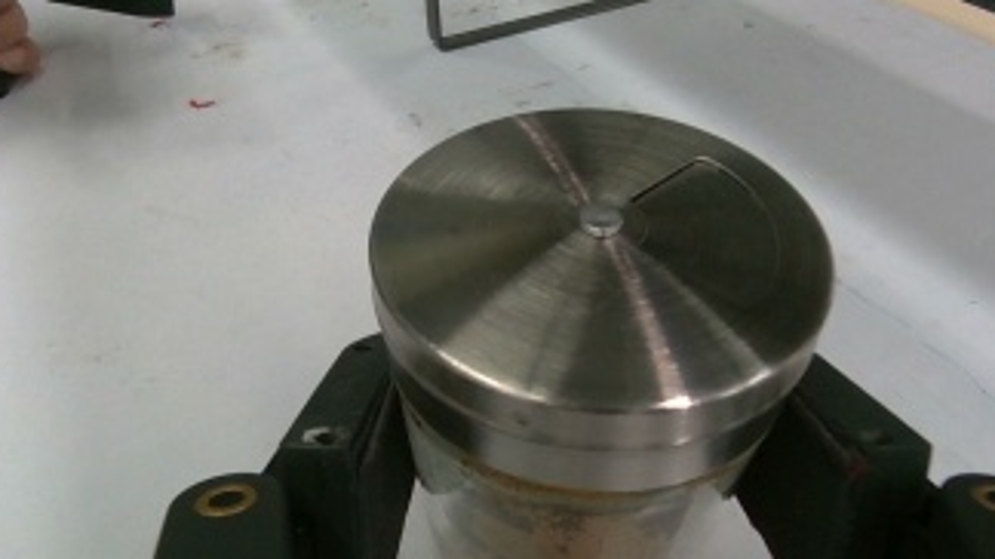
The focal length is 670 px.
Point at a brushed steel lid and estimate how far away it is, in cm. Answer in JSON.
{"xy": [603, 253], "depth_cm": 5.9}
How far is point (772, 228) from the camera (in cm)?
6.1
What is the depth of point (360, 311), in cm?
20.4
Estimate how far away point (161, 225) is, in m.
0.232
